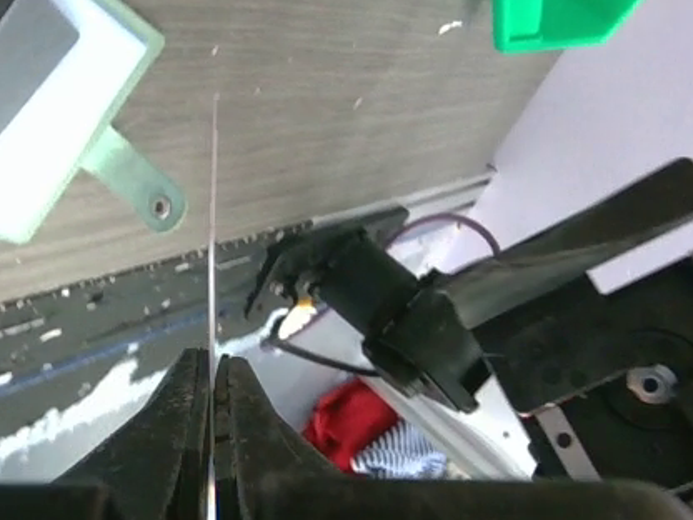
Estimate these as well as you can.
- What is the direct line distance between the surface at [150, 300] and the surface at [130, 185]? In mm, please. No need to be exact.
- Looks like 130 millimeters.
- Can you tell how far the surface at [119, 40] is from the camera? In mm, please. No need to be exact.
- That's 255 millimeters.
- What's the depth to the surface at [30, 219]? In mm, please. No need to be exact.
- The camera is 275 millimeters from the surface at [30, 219].
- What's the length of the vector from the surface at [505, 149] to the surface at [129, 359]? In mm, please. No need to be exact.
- Approximately 524 millimeters.
